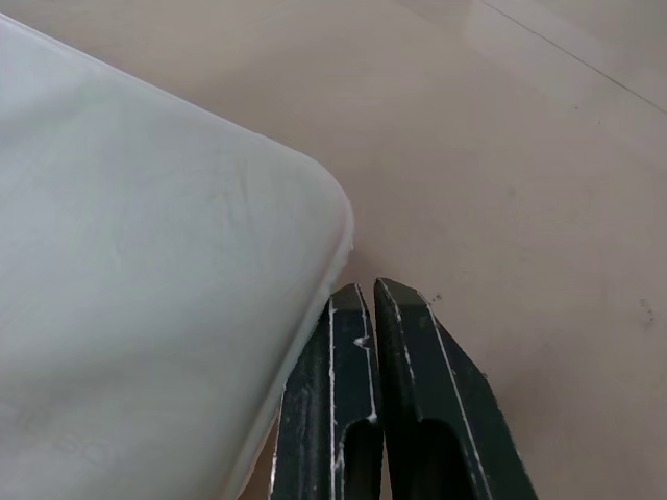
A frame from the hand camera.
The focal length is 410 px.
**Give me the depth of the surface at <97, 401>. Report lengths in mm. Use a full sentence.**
The surface at <97, 401> sits 76 millimeters from the camera.

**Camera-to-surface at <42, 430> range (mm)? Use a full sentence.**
As far as I can tell, the surface at <42, 430> is 73 millimeters from the camera.

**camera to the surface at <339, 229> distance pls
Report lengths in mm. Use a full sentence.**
The picture puts the surface at <339, 229> at a depth of 93 millimeters.

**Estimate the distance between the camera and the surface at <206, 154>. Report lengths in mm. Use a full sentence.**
The camera sees the surface at <206, 154> at a depth of 100 millimeters.

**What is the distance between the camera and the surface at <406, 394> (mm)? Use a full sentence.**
Looking through the camera, the surface at <406, 394> is about 62 millimeters away.

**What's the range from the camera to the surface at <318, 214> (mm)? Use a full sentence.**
From where the picture was taken, the surface at <318, 214> is about 93 millimeters away.

